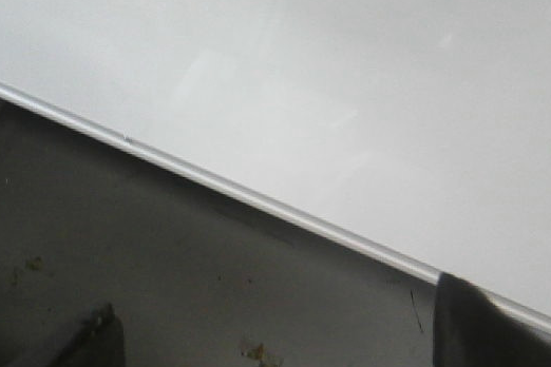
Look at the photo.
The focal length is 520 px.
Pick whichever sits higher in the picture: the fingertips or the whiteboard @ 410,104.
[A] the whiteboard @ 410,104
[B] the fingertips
[A] the whiteboard @ 410,104
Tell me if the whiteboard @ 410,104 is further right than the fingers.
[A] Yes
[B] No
[A] Yes
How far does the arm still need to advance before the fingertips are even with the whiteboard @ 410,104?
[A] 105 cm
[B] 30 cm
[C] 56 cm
[B] 30 cm
